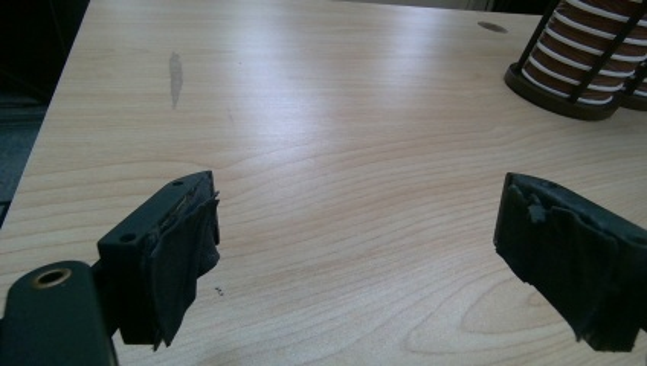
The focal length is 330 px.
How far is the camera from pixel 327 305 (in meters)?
0.136

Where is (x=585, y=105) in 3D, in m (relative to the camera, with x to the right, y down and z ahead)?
(0.245, -0.072, 0.307)

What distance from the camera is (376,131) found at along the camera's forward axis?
9.49 inches

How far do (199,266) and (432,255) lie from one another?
0.117m

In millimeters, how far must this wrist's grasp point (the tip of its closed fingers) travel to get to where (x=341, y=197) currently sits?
71

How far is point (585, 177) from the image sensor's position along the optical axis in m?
0.238

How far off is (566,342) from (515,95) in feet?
0.867

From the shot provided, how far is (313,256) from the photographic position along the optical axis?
0.153 meters

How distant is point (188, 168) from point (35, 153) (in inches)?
3.10

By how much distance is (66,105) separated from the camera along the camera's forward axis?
208mm

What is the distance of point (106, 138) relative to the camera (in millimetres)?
192

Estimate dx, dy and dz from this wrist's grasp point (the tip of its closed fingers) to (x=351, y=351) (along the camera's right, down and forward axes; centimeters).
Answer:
(0.1, 5.6, 1.1)

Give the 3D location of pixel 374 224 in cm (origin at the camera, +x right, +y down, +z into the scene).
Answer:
(2.7, 2.2, 17.4)

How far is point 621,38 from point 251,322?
0.346 metres

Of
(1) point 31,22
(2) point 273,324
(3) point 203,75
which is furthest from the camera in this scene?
(1) point 31,22

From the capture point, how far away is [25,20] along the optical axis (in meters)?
1.112

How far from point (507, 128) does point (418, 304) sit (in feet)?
0.658

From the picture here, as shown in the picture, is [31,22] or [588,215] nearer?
[588,215]

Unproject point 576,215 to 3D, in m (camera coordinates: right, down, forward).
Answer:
(0.055, 0.007, 0.072)

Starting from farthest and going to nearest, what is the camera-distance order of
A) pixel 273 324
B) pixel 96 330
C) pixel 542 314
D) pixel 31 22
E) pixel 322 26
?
1. pixel 31 22
2. pixel 322 26
3. pixel 542 314
4. pixel 273 324
5. pixel 96 330

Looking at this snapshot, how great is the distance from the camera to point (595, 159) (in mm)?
260

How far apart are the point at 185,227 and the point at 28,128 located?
1.462 meters

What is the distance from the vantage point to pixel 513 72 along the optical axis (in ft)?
1.131

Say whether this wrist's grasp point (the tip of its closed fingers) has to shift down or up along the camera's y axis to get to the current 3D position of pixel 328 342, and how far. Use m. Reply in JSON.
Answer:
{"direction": "down", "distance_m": 0.053}

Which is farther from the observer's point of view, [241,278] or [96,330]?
[241,278]

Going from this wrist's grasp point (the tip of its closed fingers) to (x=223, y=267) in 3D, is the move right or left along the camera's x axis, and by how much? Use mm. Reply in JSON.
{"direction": "left", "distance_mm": 53}
